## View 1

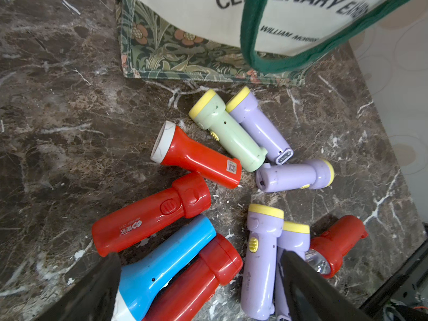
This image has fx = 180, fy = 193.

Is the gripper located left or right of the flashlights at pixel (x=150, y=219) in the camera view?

Right.

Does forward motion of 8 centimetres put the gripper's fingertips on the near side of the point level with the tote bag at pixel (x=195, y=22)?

Yep.

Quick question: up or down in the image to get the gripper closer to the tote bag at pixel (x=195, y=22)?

Up.

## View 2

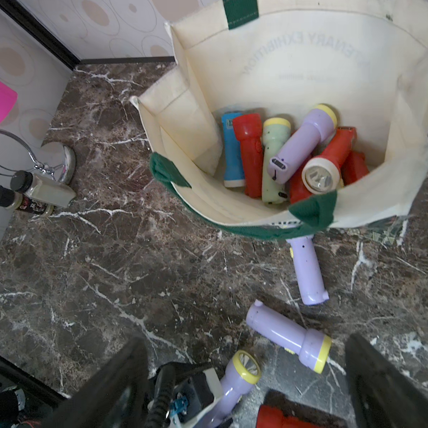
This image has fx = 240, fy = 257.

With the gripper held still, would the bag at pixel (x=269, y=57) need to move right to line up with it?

Nope.

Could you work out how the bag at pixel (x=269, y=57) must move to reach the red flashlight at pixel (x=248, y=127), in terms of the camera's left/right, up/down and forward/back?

2.9 centimetres left, 7.6 centimetres down and 3.9 centimetres forward.

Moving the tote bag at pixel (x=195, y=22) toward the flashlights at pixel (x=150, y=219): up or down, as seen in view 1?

Down.

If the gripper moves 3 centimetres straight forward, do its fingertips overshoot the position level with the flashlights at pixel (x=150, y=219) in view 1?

Nope.

